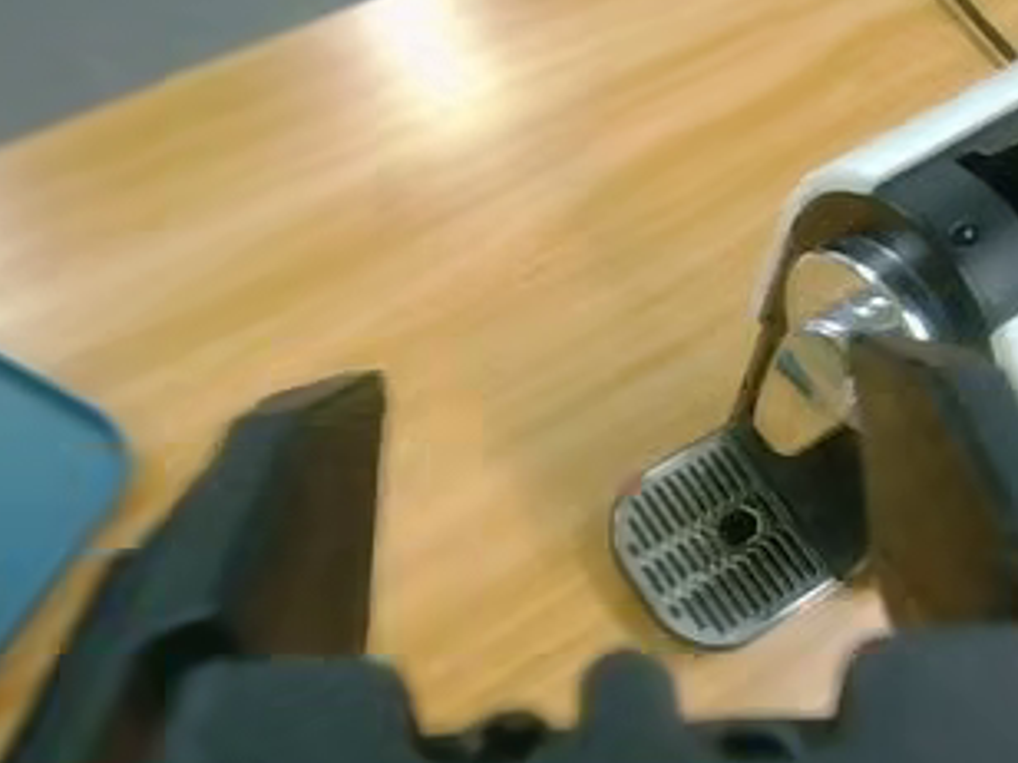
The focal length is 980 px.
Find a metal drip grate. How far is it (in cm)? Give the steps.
Position in the image: (715, 556)
Endpoints: (655, 466), (764, 628)
Size in the image = √((764 − 655)² + (628 − 466)²) = 195 px
Physical size ≈ 8.2 cm
Distance = focal length × physical size ÷ size in the image = 980 × 8.2 ÷ 195 = 41.2 cm
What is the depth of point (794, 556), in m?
0.412
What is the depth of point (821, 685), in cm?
41.7
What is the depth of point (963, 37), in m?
0.559
